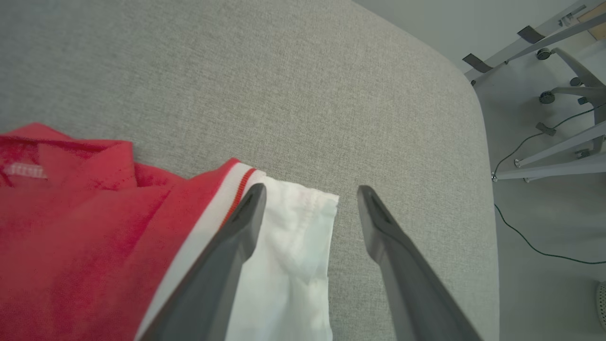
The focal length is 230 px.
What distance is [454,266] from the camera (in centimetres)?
20.0

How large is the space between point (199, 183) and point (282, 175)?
2.15 inches

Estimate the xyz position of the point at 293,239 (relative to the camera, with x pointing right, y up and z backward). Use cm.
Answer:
(-0.5, -4.2, -14.1)

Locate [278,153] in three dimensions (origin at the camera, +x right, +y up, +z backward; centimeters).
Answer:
(-1.6, 1.1, -15.8)

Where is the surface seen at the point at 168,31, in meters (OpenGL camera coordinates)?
(-0.085, 0.089, -0.146)

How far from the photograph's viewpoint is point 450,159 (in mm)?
233

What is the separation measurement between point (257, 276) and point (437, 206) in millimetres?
169

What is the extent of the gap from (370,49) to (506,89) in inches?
54.72

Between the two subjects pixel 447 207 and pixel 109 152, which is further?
pixel 447 207

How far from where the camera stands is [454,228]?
0.212m

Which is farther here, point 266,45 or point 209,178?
point 266,45

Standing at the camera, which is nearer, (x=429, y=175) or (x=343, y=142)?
(x=343, y=142)

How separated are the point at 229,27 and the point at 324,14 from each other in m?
0.097

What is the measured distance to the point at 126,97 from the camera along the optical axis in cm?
12.8

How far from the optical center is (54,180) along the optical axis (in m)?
0.106

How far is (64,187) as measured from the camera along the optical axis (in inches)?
4.16

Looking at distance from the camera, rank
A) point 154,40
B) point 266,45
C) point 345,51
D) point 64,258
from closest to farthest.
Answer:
point 64,258 → point 154,40 → point 266,45 → point 345,51

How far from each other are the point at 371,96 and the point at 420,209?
10.7 cm

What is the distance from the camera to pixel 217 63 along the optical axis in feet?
0.511

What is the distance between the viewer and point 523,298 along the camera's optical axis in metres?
0.777

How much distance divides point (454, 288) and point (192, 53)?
27.1 cm

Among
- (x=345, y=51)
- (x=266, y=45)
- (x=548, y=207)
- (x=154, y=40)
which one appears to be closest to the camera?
(x=154, y=40)

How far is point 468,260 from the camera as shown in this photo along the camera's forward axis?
0.209 metres
